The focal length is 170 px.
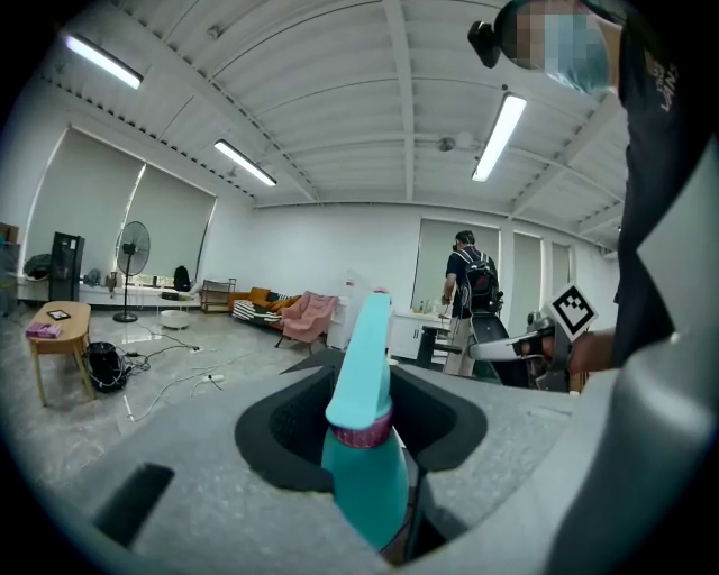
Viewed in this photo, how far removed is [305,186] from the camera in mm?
2908

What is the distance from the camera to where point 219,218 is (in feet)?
10.171

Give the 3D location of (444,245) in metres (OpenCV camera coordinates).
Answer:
(1.543, -0.705, 2.862)

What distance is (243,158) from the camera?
70.00 inches

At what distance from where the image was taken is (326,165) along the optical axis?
8.033 ft

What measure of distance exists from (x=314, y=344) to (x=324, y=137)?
3.119 metres

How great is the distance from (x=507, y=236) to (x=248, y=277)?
18.580 feet

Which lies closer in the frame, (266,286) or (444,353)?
(444,353)

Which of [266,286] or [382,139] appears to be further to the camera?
[266,286]

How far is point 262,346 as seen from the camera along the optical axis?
2187 mm

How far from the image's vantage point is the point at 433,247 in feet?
9.513

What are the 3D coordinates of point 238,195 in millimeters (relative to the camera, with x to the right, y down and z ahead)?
(-2974, -2176, 3387)

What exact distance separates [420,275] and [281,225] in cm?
326.7

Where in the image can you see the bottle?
(365, 471)

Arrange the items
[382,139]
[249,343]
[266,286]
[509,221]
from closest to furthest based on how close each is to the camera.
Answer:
[382,139]
[249,343]
[509,221]
[266,286]

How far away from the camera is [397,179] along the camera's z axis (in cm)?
256.3

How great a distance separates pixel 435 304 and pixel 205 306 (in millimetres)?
4538

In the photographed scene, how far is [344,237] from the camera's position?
3269 mm
